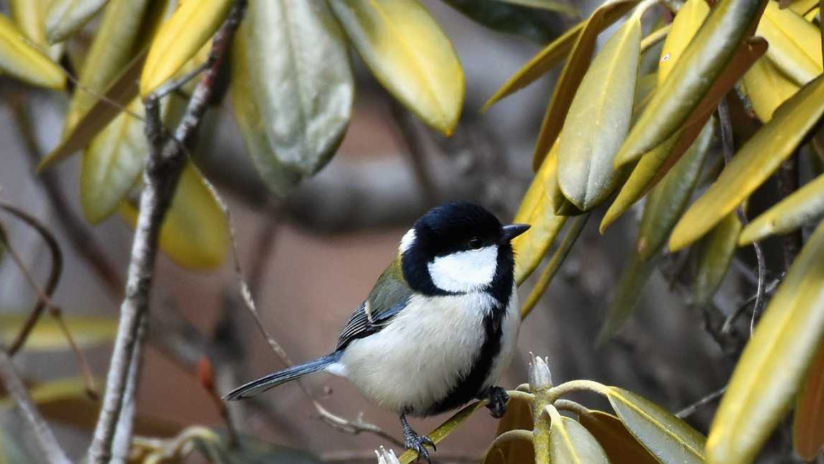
Camera distance of the small bird near (429, 322)? (in m) Roughly is fine. Answer in JSON.
Answer: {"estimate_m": 0.71}
Do you know how wide the small bird near (429, 322) is? (in m) Roughly is fine. Answer in JSON.
Answer: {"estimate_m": 0.06}
